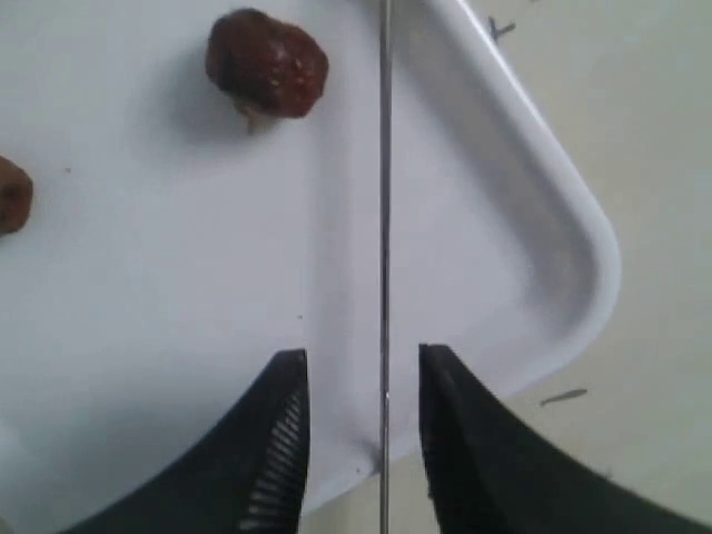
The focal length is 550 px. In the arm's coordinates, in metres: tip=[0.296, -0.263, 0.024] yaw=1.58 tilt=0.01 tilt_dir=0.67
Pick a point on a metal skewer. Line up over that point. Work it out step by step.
Metal skewer: pixel (384, 221)
Spot straight below the gripper: (359, 311)
Error right in the picture ≈ 0.006 m
Error up in the picture ≈ 0.026 m
Picture right, in the arm's axes = (cos(yaw), sin(yaw)) = (cos(1.58), sin(1.58)) = (-0.009, 1.000)
Picture up, in the arm's axes = (-sin(yaw), cos(yaw)) = (-1.000, -0.009)
Move = error right × picture right + error up × picture up = 0.006 × (-0.009, 1.000) + 0.026 × (-1.000, -0.009) = (-0.026, 0.006) m
Goal = tip + move = (0.296, -0.263) + (-0.026, 0.006) = (0.270, -0.257) m
Length of the move = √((-0.026)² + 0.006²) = 0.027 m
Lined up already (within 0.02 m)? 0.027 ≥ 0.02, so no
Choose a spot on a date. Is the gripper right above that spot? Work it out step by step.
Date: pixel (267, 61)
Spot straight below the gripper: (359, 311)
Error right in the picture ≈ -0.019 m
Error up in the picture ≈ 0.067 m
Picture right, in the arm's axes = (cos(yaw), sin(yaw)) = (cos(1.58), sin(1.58)) = (-0.009, 1.000)
Picture up, in the arm's axes = (-sin(yaw), cos(yaw)) = (-1.000, -0.009)
Move = error right × picture right + error up × picture up = -0.019 × (-0.009, 1.000) + 0.067 × (-1.000, -0.009) = (-0.067, -0.020) m
Goal = tip + move = (0.296, -0.263) + (-0.067, -0.020) = (0.229, -0.283) m
Length of the move = √((-0.067)² + (-0.020)²) = 0.070 m
Lined up (within 0.02 m)? 0.070 ≥ 0.02, so no
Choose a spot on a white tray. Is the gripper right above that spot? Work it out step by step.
White tray: pixel (167, 278)
Spot straight below the gripper: (359, 311)
Error right in the picture ≈ -0.053 m
Error up in the picture ≈ 0.009 m
Picture right, in the arm's axes = (cos(yaw), sin(yaw)) = (cos(1.58), sin(1.58)) = (-0.009, 1.000)
Picture up, in the arm's axes = (-sin(yaw), cos(yaw)) = (-1.000, -0.009)
Move = error right × picture right + error up × picture up = -0.053 × (-0.009, 1.000) + 0.009 × (-1.000, -0.009) = (-0.009, -0.053) m
Goal = tip + move = (0.296, -0.263) + (-0.009, -0.053) = (0.287, -0.316) m
Length of the move = √((-0.009)² + (-0.053)²) = 0.054 m
Lined up (within 0.02 m)? 0.054 ≥ 0.02, so no
